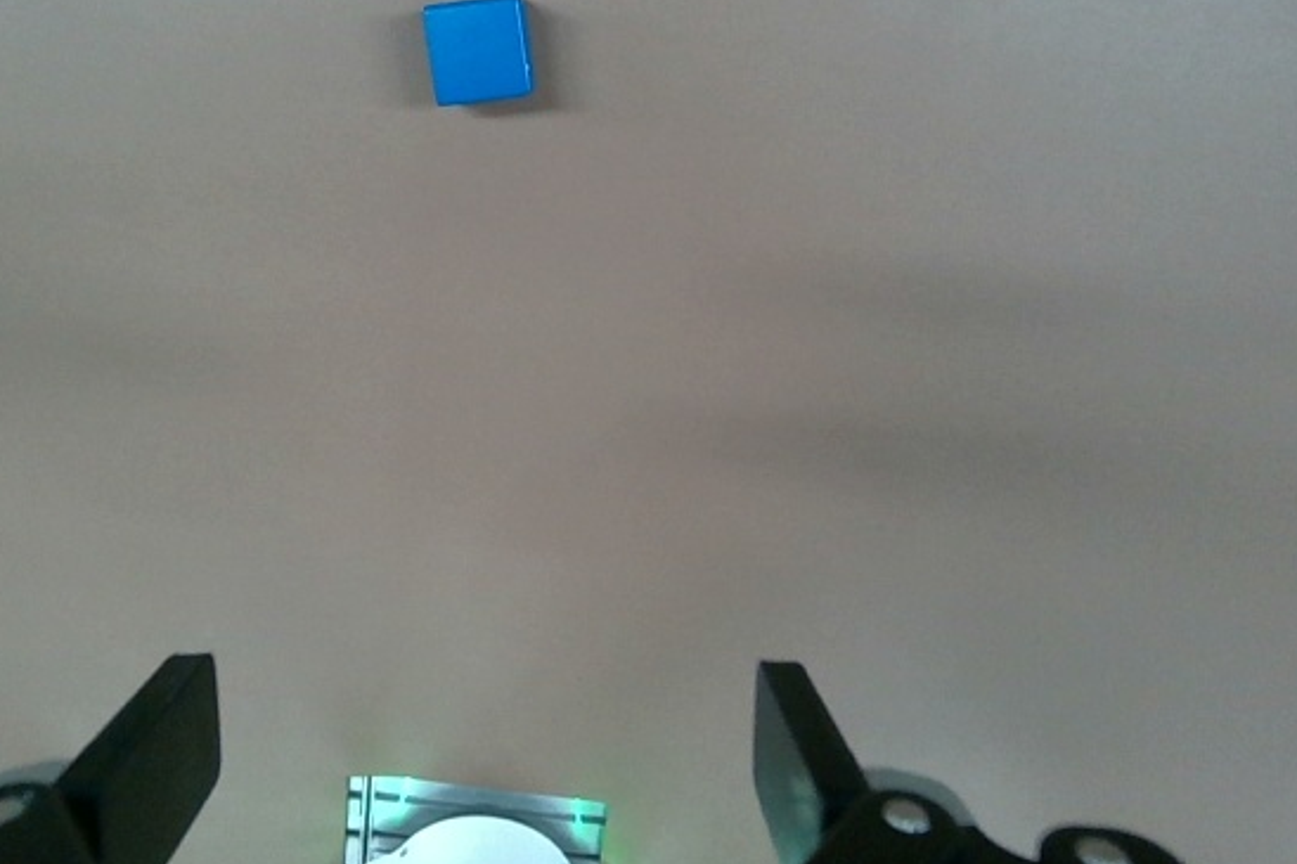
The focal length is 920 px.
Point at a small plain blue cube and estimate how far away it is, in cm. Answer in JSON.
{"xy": [474, 36], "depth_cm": 46.0}
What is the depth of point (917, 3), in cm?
49.4
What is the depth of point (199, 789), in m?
0.142
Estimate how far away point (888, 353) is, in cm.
55.9
